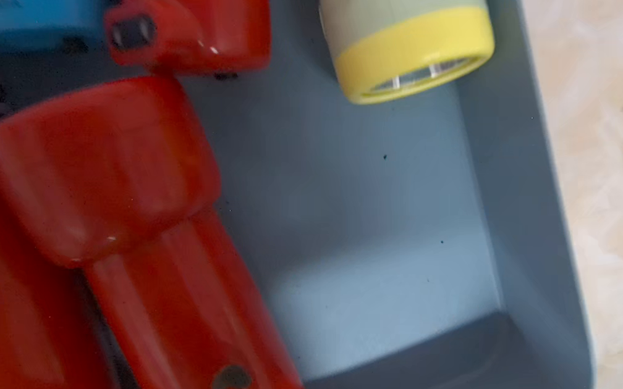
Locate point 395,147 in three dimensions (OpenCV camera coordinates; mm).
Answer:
(29, -15, 136)

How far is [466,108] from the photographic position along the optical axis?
0.132 m

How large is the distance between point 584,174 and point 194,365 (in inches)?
5.49

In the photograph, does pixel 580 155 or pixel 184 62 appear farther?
pixel 580 155

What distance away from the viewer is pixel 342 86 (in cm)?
11.5

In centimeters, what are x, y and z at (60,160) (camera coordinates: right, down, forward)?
(-5.4, -0.7, 10.3)

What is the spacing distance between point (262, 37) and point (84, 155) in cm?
4.8

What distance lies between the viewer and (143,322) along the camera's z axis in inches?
4.30

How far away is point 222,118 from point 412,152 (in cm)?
6.1

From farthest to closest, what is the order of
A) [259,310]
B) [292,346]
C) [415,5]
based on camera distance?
[292,346] → [259,310] → [415,5]

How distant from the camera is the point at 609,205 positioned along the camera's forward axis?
13.8 centimetres

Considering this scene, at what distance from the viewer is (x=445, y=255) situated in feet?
0.460

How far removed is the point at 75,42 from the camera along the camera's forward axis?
121 millimetres

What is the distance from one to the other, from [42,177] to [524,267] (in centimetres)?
13.0

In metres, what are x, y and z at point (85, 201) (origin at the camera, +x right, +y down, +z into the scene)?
(-0.049, 0.002, 0.104)

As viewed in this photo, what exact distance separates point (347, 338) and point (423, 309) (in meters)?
0.028

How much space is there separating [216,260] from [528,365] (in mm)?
107

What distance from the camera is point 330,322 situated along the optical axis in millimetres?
141

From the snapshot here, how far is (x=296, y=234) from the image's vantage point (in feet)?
0.452

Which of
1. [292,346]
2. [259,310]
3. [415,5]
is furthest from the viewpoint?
[292,346]

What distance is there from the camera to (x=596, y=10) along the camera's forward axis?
0.434 feet

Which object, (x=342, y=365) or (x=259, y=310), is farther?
(x=342, y=365)

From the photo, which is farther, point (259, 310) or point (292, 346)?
point (292, 346)
